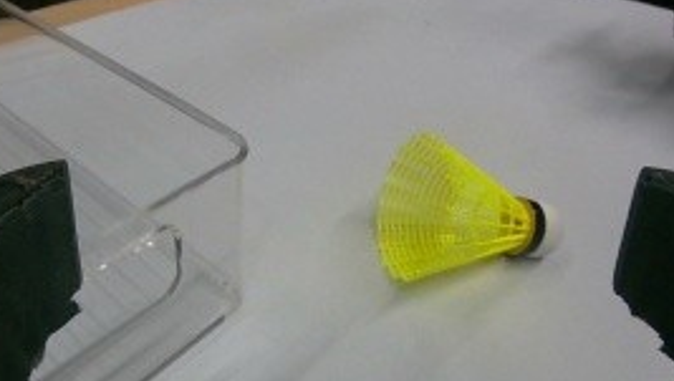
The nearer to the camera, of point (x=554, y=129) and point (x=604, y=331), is point (x=604, y=331).
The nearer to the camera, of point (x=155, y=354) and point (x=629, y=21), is point (x=155, y=354).
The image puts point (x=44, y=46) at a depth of 9.8 in.
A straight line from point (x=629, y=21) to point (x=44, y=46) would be 20.6 in long.
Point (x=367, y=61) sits 16.6 in from the camera.
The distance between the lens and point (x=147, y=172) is 9.4 in.
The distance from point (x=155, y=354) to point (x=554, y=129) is 11.3 in.
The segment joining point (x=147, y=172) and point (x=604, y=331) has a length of 8.1 in.
